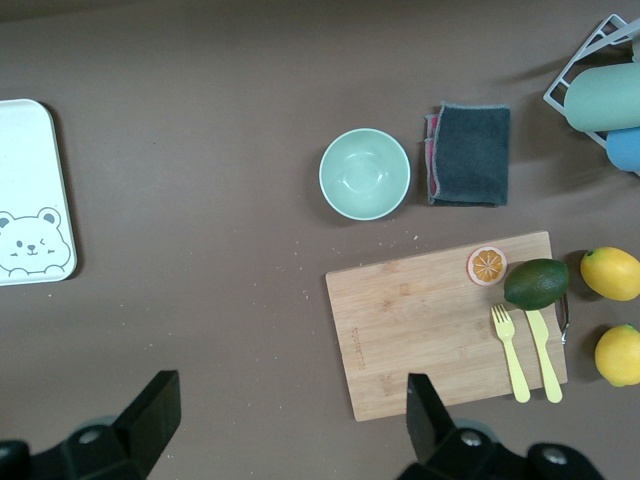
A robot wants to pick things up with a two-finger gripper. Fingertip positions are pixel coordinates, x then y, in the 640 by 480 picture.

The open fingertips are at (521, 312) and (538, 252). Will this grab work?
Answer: Yes

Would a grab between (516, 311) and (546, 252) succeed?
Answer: Yes

